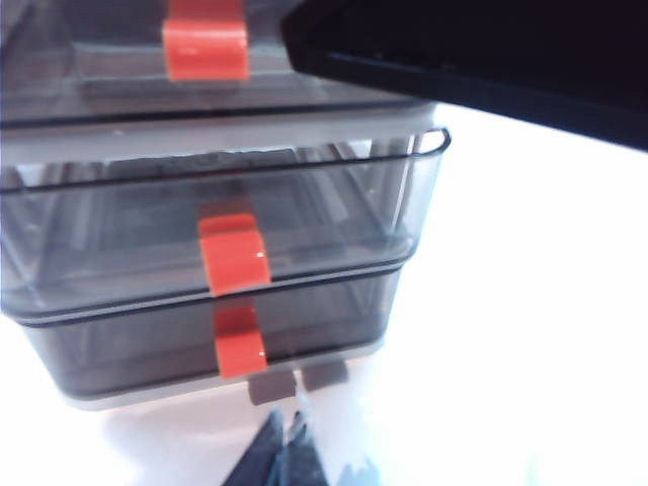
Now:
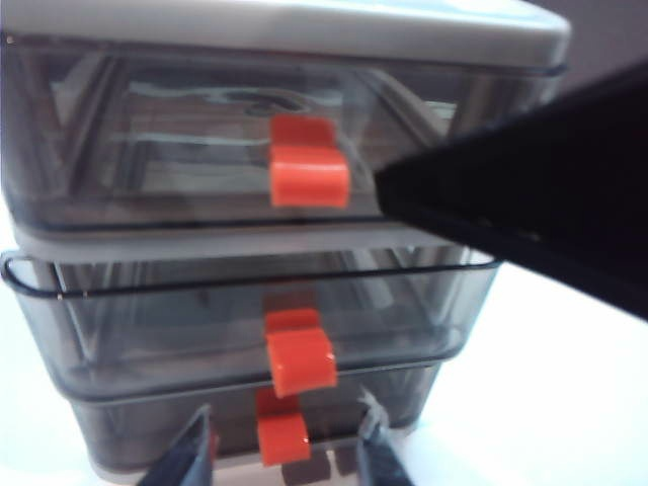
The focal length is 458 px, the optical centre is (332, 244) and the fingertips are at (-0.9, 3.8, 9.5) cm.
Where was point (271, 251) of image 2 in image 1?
[198, 148]
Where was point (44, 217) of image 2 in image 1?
out of view
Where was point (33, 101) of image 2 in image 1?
out of view
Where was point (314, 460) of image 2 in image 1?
[280, 378]
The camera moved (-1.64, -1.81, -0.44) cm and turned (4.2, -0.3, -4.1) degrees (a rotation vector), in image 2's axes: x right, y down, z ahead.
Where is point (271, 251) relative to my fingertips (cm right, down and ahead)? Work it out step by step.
Match in image 1: (198, 148)
Lens distortion: small
Without the rotation = (198, 148) rotated by (-4.2, 0.3, 4.1) degrees = (208, 174)
Disparity in y = 174 - 251 = -77 px
Pixels from centre = 174 - 244 = -70 px
Depth = (focal length * move down - pixels from centre * move ahead) / disparity = (458 * (-1.81) - (-70) * (-0.44)) / (-77) = (-828.98 - 30.8) / (-77) = -859.78 / (-77) = 11.2 cm
Right of the camera = (x - centre x) * depth / focal length = (271 - 332) * 11.2 / 458 = -1.5 cm
Down from the camera = (y - centre y) * depth / focal length = (251 - 244) * 11.2 / 458 = 0.2 cm
Offset = (right, down, depth) - fingertips = (-1.5, 0.2, 11.2) - (-0.9, 3.8, 9.5) = (-0.6, -3.6, 1.7) cm
Would the fingertips close on that exact spot? no
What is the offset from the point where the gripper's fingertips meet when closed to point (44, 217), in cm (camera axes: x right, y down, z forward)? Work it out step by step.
Match in image 1: out of view, so can't triangulate
Depth ~ 9.6 cm
Right of the camera = (x - centre x) * depth / focal length = (44 - 332) * 9.6 / 458 = -6.0 cm
Down from the camera = (y - centre y) * depth / focal length = (217 - 244) * 9.6 / 458 = -0.6 cm
Offset = (right, down, depth) - fingertips = (-6.0, -0.6, 9.6) - (-0.9, 3.8, 9.5) = (-5.1, -4.4, 0.1) cm
Would the fingertips close on that exact spot? no
